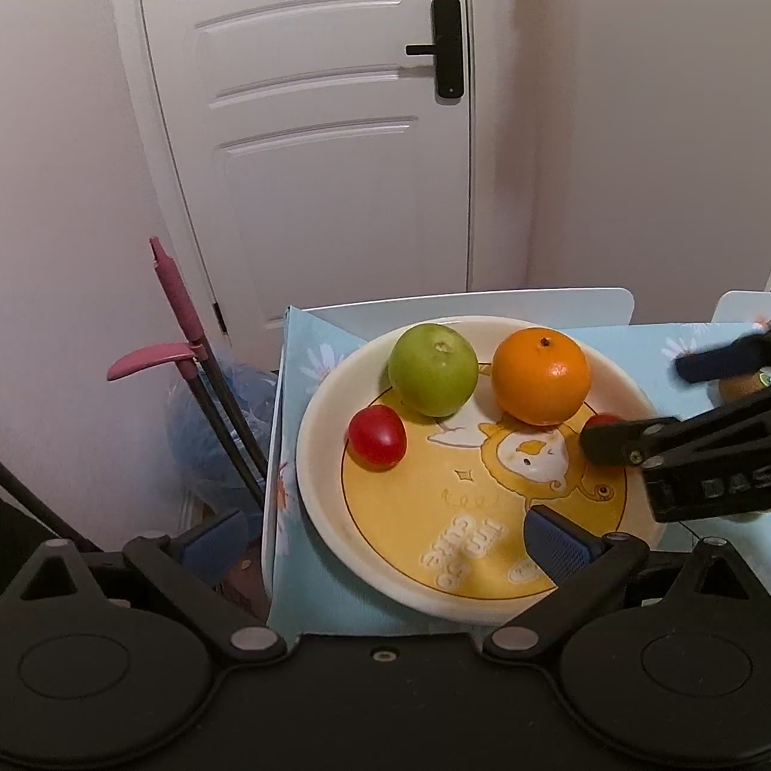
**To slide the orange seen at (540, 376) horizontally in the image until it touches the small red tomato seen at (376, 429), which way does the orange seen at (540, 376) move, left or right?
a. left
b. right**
a

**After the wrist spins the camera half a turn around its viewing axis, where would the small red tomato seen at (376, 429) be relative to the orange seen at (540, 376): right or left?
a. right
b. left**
a

